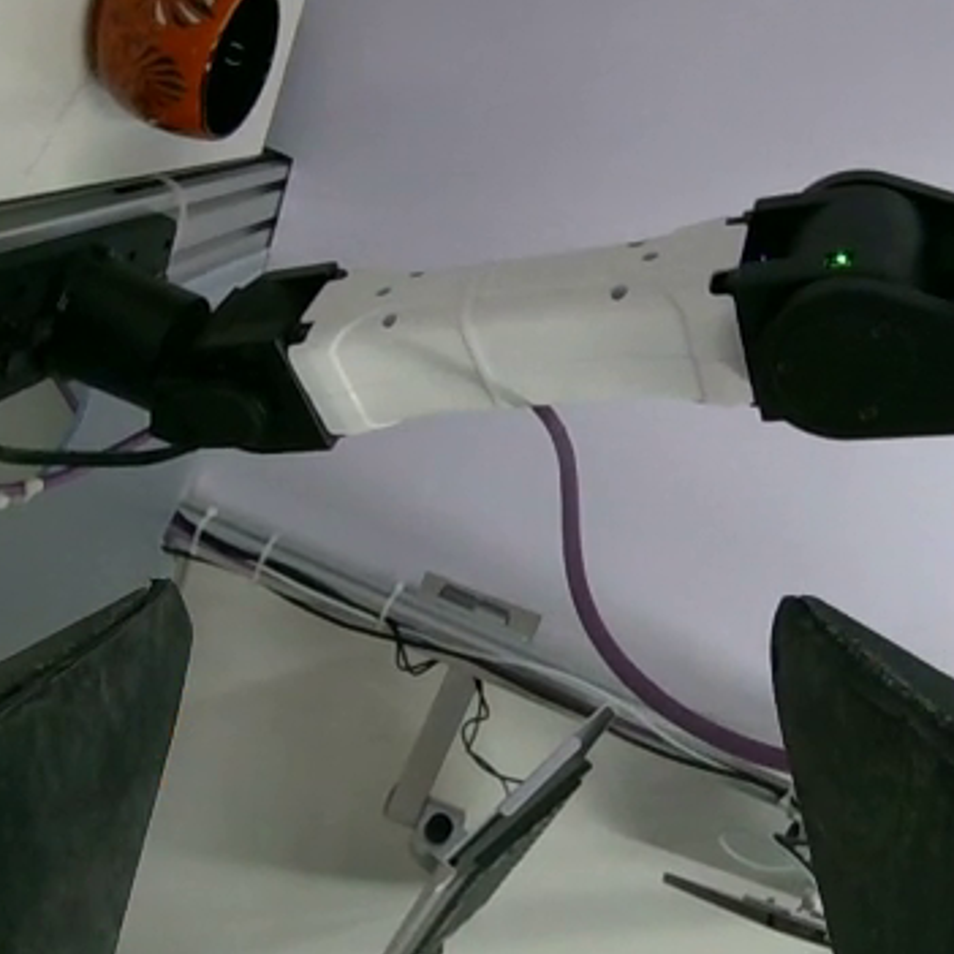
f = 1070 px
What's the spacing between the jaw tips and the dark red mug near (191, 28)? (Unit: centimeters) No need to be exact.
37 cm
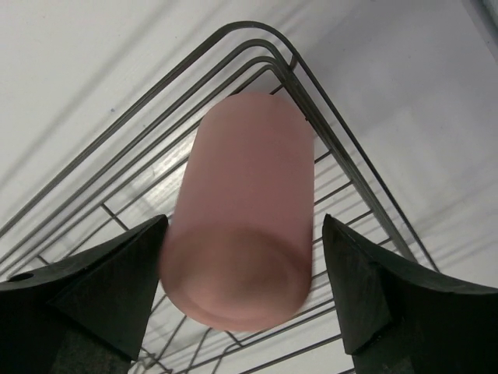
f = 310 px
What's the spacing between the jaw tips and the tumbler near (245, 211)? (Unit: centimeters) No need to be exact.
4 cm
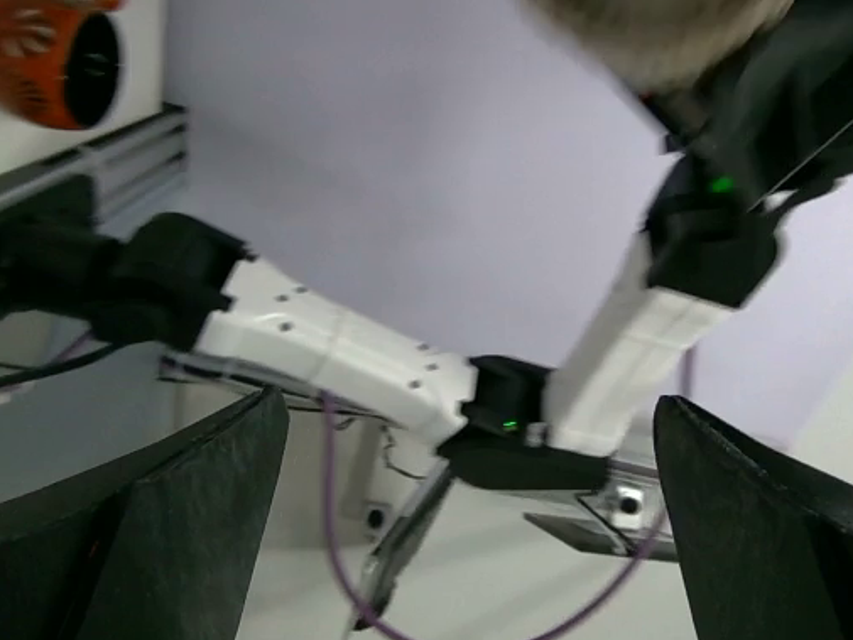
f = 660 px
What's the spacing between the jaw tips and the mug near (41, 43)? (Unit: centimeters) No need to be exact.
37 cm
